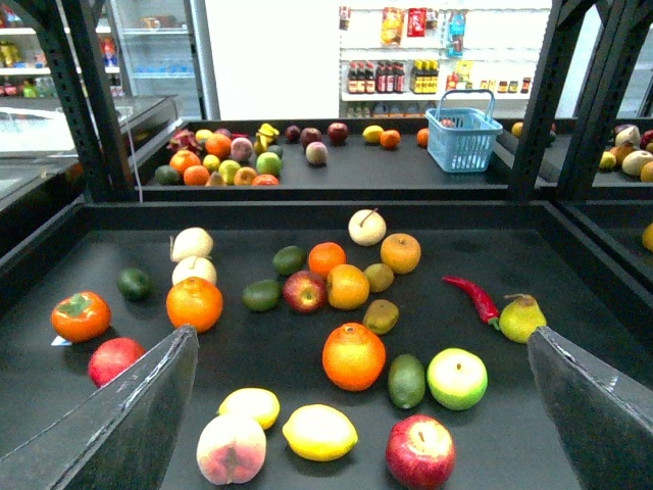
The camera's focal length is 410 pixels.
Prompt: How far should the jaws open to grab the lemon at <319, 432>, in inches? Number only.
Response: 3.2

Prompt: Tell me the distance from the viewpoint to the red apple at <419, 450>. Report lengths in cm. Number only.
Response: 46.9

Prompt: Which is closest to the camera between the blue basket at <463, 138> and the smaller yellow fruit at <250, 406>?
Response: smaller yellow fruit

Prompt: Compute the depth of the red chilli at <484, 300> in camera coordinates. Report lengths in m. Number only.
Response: 0.767

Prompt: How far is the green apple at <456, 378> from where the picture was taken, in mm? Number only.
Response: 563

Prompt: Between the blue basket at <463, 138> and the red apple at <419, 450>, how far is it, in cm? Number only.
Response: 116.8

